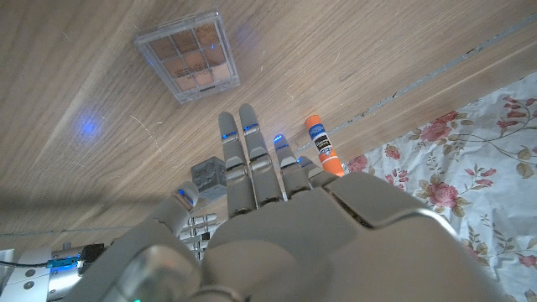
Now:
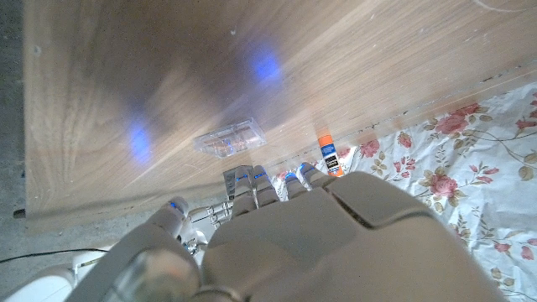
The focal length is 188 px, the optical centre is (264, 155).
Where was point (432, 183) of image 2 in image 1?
[430, 193]
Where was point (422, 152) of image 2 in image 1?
[412, 161]
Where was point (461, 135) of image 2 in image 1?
[447, 140]
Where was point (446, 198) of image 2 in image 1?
[450, 208]
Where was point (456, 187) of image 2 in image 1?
[457, 194]
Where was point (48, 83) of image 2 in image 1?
out of view
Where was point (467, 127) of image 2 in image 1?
[452, 133]
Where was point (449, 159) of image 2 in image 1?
[442, 165]
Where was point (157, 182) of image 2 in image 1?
[93, 161]
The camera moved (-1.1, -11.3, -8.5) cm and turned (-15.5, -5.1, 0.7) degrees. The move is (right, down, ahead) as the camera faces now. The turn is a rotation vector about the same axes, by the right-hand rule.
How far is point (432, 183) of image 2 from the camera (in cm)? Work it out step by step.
In image 1: (430, 193)
Lens distortion: small
With the camera's turn undone = (430, 193) rotated by (15.5, 5.1, -0.7) degrees = (459, 140)
Disparity in y = 140 - 183 = -43 px
Pixels from centre = 140 - 155 = -15 px
Depth = (focal length * move down - pixels from centre * move ahead) / disparity = (188 * (-11.3) - (-15) * (-8.5)) / (-43) = (-2124.4 - 127.5) / (-43) = -2251.9 / (-43) = 52.4 cm
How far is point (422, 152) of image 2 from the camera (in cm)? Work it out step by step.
In image 1: (412, 161)
Lens distortion: small
With the camera's turn undone = (412, 161) rotated by (15.5, 5.1, -0.7) degrees = (446, 105)
Disparity in y = 105 - 152 = -47 px
Pixels from centre = 105 - 155 = -50 px
Depth = (focal length * move down - pixels from centre * move ahead) / disparity = (188 * (-11.3) - (-50) * (-8.5)) / (-47) = (-2124.4 - 425) / (-47) = -2549.4 / (-47) = 54.2 cm
